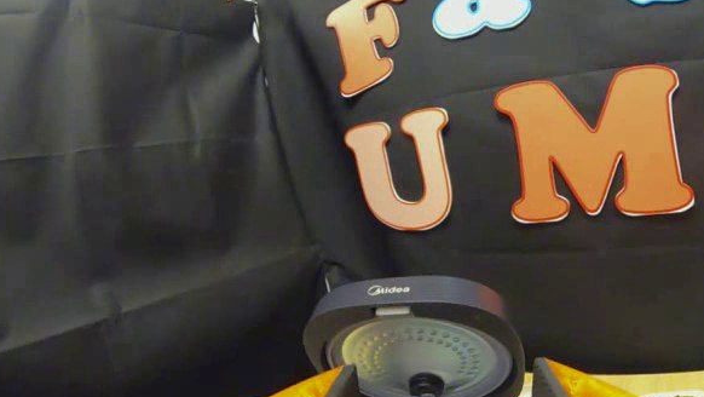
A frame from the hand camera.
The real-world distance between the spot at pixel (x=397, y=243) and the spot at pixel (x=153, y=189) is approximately 63.8cm.
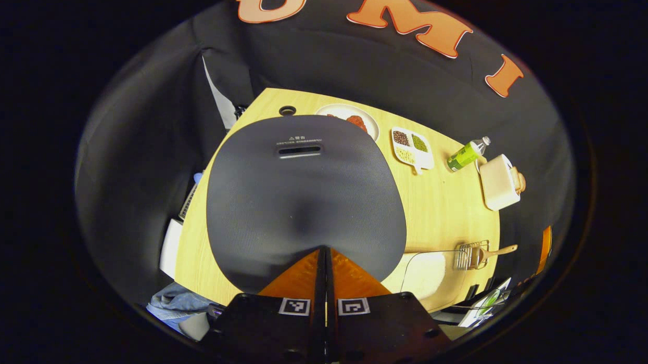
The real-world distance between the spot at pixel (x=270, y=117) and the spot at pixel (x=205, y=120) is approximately 60.9cm.
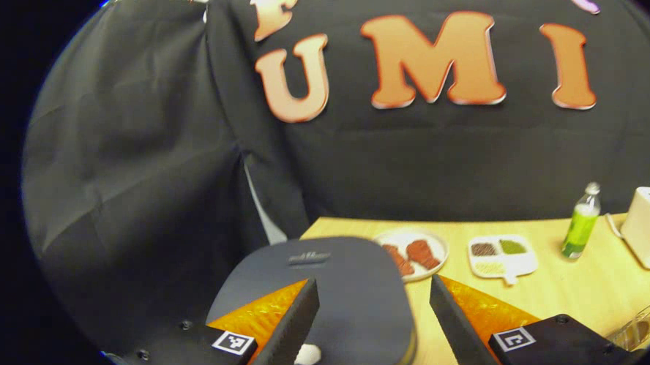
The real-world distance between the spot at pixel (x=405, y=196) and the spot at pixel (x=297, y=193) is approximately 53.4cm.
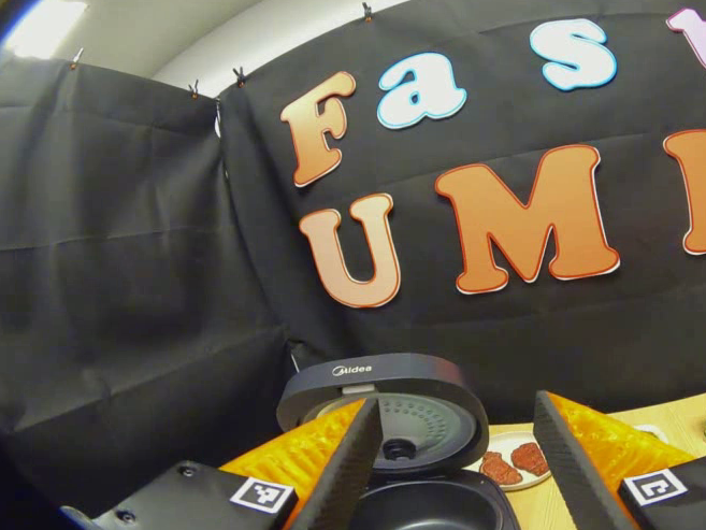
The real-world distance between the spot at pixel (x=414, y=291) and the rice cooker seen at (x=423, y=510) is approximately 57.3cm.
